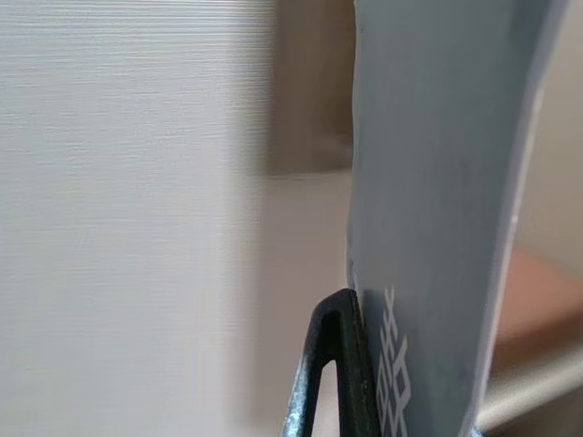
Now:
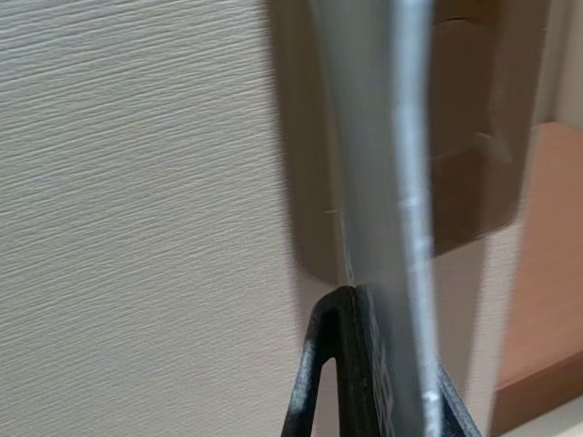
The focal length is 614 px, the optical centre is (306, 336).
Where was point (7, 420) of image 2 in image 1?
[45, 221]
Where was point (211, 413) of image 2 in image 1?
[180, 266]
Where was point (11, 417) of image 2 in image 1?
[49, 221]
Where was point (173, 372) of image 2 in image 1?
[163, 220]
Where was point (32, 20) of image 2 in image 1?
out of view
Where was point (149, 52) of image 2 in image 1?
out of view
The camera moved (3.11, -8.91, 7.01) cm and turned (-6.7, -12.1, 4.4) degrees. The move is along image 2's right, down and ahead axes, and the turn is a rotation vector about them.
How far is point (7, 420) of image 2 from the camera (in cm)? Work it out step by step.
Match in image 1: (45, 221)
Lens distortion: small
Without the rotation = (45, 221) rotated by (6.7, 12.1, -4.4) degrees = (172, 170)
Parallax in y = 170 − 420 = -250 px
Pixels from centre = 170 − 336 = -166 px
Depth = (focal length × move down − pixels from centre × move ahead) ÷ parallax = (614 × (-8.91) − (-166) × 7.01) ÷ (-250) = (-5470.74 − (-1163.66)) ÷ (-250) = -4307.08 ÷ (-250) = 17.2 cm
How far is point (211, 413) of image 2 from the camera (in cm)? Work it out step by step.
Match in image 1: (180, 266)
Lens distortion: small
Without the rotation = (180, 266) rotated by (6.7, 12.1, -4.4) degrees = (303, 199)
Parallax in y = 199 − 413 = -214 px
Pixels from centre = 199 − 336 = -137 px
Depth = (focal length × move down − pixels from centre × move ahead) ÷ parallax = (614 × (-8.91) − (-137) × 7.01) ÷ (-214) = (-5470.74 − (-960.37)) ÷ (-214) = -4510.37 ÷ (-214) = 21.1 cm
